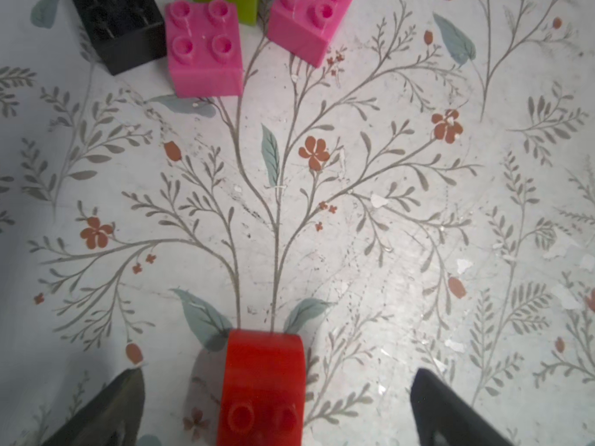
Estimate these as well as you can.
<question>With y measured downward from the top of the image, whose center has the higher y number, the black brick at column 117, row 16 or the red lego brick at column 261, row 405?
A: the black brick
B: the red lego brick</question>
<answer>B: the red lego brick</answer>
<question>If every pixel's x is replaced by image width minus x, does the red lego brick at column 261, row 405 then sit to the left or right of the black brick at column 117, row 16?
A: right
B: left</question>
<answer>B: left</answer>
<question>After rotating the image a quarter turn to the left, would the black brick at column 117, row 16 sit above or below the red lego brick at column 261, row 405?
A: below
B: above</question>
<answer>A: below</answer>
